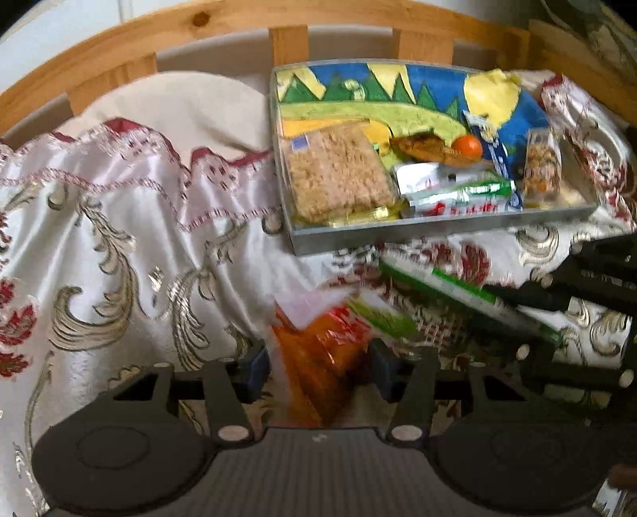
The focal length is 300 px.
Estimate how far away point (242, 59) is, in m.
0.282
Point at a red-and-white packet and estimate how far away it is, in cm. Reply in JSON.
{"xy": [457, 195], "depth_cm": 20.0}
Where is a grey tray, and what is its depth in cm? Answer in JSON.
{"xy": [438, 230], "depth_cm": 21.9}
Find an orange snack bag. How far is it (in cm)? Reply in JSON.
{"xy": [318, 358], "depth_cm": 13.4}
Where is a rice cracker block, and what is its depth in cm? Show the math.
Location: (339, 175)
Edge pixels: (290, 183), (380, 160)
Size in pixels = √((380 - 290)² + (183 - 160)²) = 93 px
Actual size ≈ 7.4 cm
Depth = focal length · actual size / size in pixels = 300 · 7.4 / 93 = 23.9 cm
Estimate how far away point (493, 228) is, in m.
0.225
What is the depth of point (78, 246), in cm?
15.6
